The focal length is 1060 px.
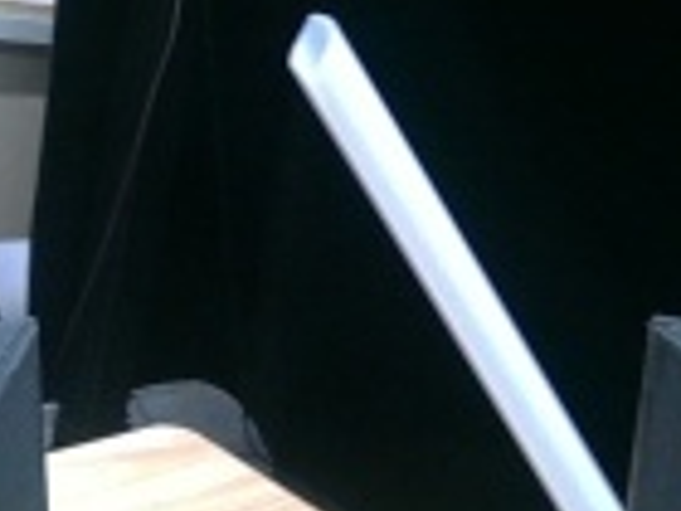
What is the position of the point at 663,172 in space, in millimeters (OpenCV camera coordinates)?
(352, -89, 1212)

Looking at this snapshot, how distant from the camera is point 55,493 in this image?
58.5 centimetres

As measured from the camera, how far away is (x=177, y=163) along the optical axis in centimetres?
159.0

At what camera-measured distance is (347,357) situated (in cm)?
154.4

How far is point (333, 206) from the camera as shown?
5.038 feet

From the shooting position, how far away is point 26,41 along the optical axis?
1.649 meters

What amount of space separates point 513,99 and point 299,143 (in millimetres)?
360

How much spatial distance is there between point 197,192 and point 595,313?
645mm

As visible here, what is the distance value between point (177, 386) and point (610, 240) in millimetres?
786

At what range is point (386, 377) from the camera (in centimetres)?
149.7

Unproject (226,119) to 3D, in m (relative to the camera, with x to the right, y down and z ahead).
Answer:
(-0.176, -0.204, 1.600)

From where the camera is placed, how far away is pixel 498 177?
134.8cm

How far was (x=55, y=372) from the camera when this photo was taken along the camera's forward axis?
1629 millimetres

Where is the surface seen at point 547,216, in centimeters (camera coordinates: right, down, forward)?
(24.4, -4.5, 130.9)

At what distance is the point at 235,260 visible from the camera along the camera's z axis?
1657mm

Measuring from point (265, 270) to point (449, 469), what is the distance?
1.390 feet
